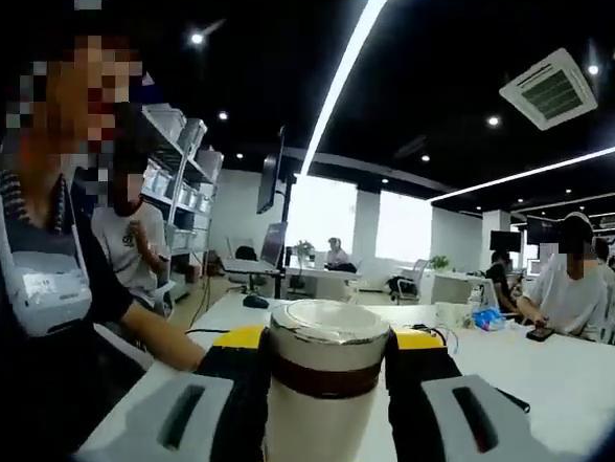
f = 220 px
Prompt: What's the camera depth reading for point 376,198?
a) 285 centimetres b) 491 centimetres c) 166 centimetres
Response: b

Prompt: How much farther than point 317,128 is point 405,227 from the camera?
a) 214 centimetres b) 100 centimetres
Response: a

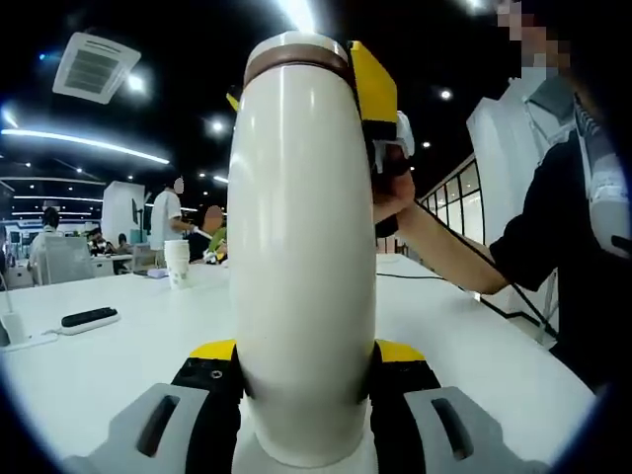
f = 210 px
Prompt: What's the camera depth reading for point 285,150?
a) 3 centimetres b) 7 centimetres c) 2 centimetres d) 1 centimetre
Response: b

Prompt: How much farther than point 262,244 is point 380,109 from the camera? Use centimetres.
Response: 3 centimetres.

